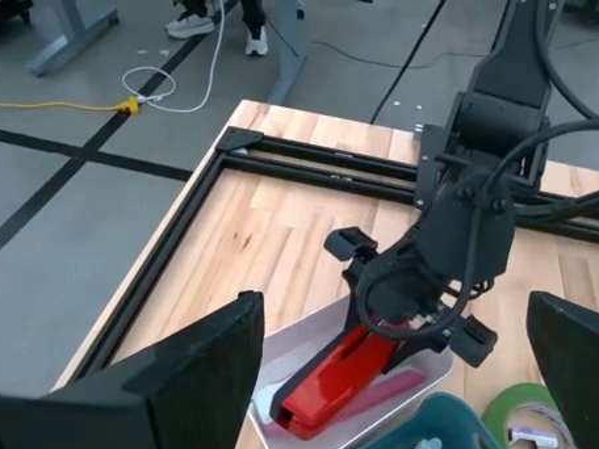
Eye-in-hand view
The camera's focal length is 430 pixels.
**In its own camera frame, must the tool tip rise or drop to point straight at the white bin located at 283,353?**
Down.

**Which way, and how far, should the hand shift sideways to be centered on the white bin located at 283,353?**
97 millimetres to the left.

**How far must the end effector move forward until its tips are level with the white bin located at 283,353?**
294 millimetres.

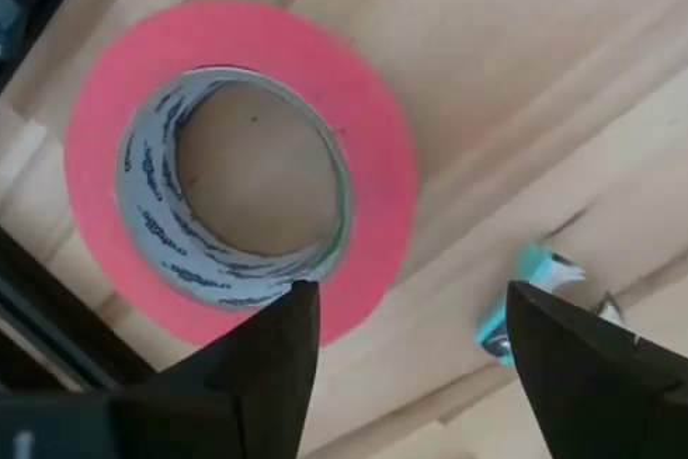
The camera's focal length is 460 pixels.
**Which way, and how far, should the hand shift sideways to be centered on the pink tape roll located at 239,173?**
70 millimetres to the left.

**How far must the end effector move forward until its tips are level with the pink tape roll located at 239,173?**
97 millimetres.

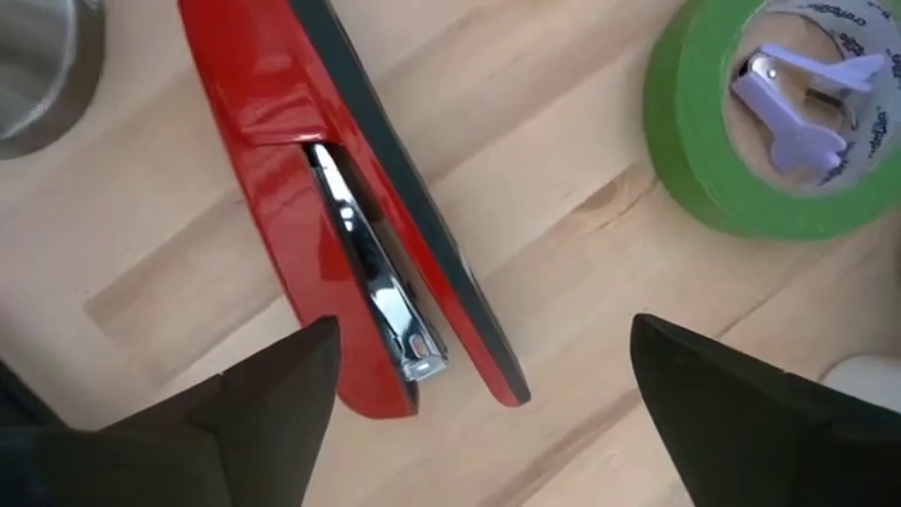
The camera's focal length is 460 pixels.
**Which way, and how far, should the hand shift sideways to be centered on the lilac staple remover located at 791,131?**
133 millimetres to the right.

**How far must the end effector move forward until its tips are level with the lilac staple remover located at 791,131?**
98 millimetres.

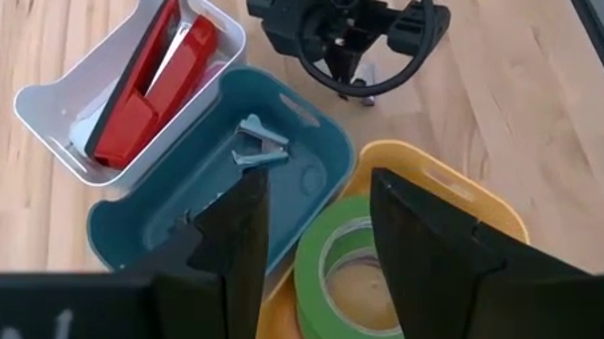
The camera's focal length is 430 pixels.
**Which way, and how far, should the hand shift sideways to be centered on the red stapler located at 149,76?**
136 millimetres to the left.

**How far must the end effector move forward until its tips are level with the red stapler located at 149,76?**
295 millimetres.

